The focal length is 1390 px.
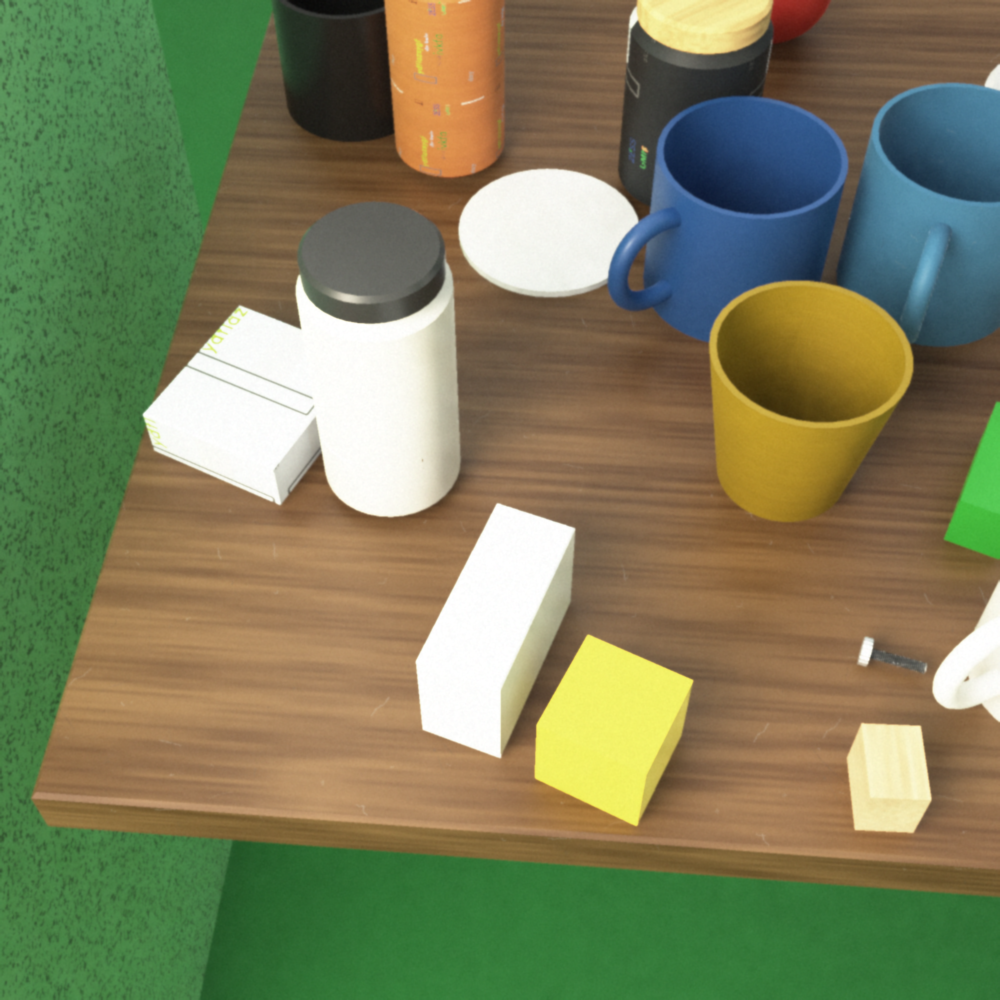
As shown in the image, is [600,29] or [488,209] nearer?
[488,209]

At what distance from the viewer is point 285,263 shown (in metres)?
0.735

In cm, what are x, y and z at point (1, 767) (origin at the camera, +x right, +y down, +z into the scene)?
(-27.9, 15.0, 78.1)

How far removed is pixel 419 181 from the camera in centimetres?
77.4

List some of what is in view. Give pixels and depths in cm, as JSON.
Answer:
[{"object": "cup", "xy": [802, 378], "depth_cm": 64.2}, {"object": "jar", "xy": [381, 355], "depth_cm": 54.3}]

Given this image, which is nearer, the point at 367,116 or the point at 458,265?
the point at 458,265

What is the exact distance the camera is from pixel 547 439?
2.168 feet

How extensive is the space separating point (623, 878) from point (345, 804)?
33.20 inches

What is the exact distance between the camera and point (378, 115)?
2.573 feet

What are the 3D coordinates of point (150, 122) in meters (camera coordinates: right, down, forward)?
(-0.244, -0.264, 0.974)

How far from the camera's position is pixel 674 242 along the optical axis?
26.24 inches

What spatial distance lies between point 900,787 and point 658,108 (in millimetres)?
361

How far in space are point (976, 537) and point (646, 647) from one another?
6.17 inches

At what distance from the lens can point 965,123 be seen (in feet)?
2.275

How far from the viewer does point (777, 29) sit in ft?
2.685

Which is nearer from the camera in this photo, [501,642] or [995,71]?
[501,642]

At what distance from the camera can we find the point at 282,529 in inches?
24.78

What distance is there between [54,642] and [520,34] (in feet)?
1.541
